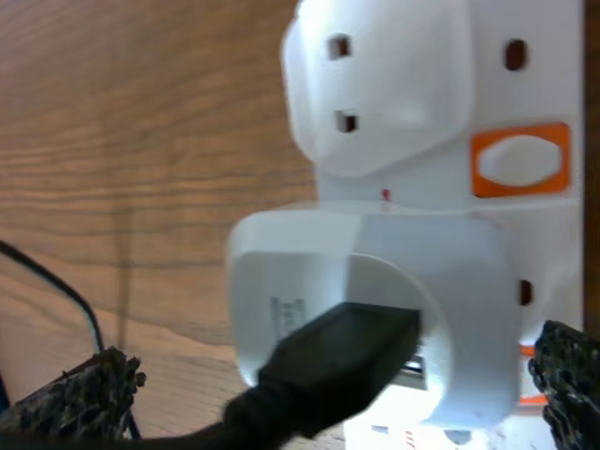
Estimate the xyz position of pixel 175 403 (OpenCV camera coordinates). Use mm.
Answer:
(-65, 94, 215)

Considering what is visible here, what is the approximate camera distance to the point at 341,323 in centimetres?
6.9

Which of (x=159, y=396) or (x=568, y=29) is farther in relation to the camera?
(x=159, y=396)

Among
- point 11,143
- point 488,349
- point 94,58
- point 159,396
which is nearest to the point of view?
point 488,349

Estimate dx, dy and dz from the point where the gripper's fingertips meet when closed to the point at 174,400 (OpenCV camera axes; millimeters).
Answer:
(-70, 58, 121)

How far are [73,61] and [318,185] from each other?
0.520ft

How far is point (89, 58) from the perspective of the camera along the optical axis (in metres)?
0.193

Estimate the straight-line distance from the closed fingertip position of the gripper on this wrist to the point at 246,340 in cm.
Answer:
1.8

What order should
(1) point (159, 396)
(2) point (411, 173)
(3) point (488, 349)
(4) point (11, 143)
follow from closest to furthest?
1. (3) point (488, 349)
2. (2) point (411, 173)
3. (1) point (159, 396)
4. (4) point (11, 143)

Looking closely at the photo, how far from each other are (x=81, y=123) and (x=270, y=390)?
20.0 centimetres

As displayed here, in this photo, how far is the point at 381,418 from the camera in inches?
3.27

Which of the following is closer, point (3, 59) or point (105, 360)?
point (105, 360)

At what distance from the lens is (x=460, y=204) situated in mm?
96

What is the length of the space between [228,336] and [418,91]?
13.7 cm

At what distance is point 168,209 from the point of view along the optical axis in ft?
0.614

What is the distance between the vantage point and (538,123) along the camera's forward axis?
8.7 centimetres

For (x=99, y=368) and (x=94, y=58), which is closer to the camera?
(x=99, y=368)

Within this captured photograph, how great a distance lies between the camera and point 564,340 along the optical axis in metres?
0.080

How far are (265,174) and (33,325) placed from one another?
0.223m

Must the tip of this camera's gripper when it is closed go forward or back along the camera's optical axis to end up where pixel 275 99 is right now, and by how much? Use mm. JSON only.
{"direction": "forward", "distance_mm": 52}

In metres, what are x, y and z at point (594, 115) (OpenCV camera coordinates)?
(0.076, -0.028, 0.100)

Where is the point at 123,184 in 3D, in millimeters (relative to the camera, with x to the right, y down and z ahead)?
(-85, -20, 199)

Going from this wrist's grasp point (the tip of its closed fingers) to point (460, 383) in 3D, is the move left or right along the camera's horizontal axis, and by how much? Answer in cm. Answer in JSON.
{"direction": "right", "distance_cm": 2.6}

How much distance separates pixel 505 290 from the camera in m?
0.071

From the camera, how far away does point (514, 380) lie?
73mm

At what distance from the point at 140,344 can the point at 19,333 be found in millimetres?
131

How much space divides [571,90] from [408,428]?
98mm
